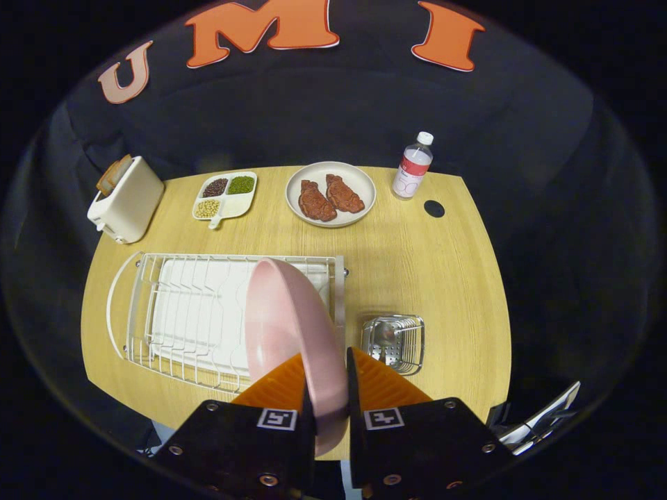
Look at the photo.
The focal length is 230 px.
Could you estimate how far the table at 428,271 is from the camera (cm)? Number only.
41.7

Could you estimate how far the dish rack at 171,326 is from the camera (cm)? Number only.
33.3

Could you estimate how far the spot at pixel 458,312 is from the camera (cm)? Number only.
37.3

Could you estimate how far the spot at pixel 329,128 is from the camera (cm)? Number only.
49.0

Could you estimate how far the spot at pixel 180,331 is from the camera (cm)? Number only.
33.1

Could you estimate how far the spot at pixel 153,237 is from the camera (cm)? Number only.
43.5

